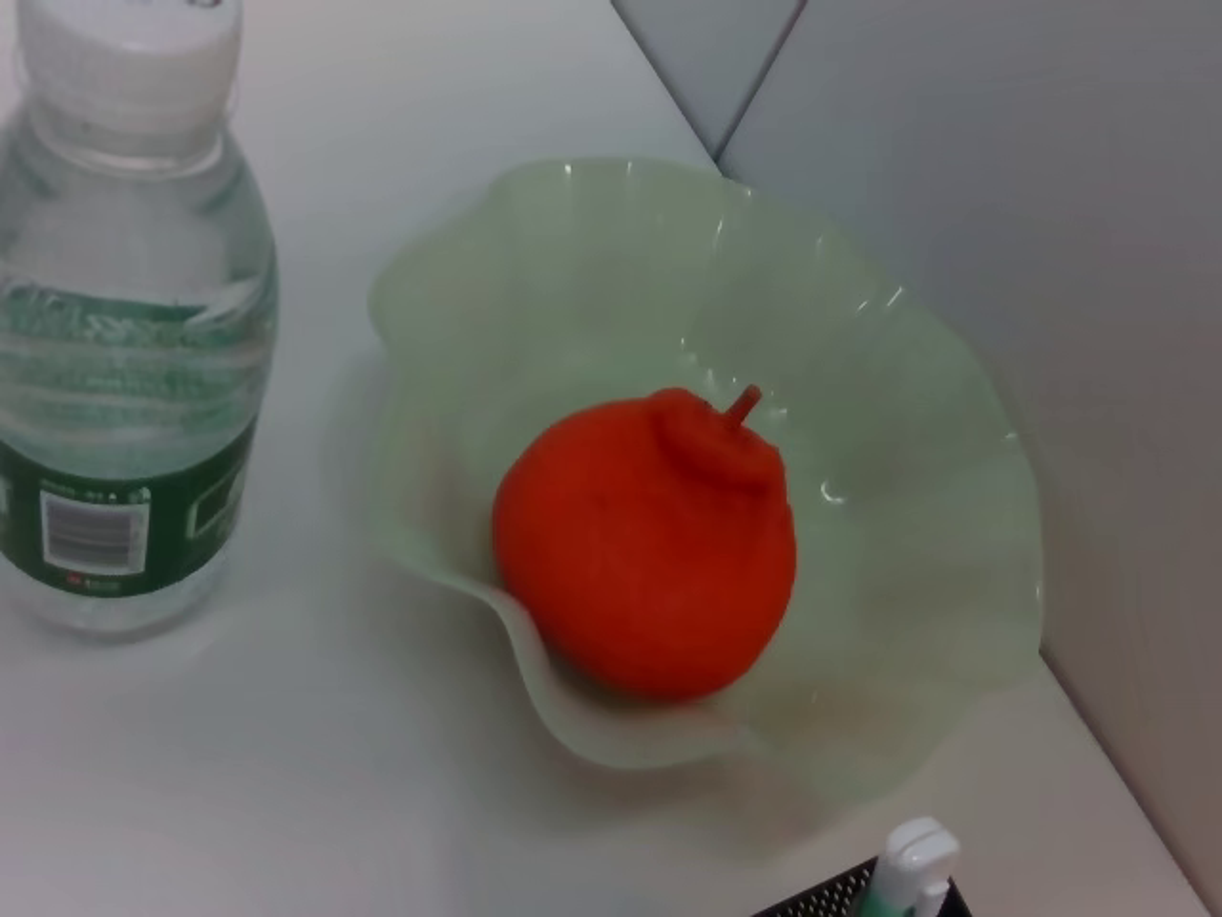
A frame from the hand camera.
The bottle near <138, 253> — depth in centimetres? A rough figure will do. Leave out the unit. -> 20
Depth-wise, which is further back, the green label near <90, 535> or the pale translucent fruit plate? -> pale translucent fruit plate
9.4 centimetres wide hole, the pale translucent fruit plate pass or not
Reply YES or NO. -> NO
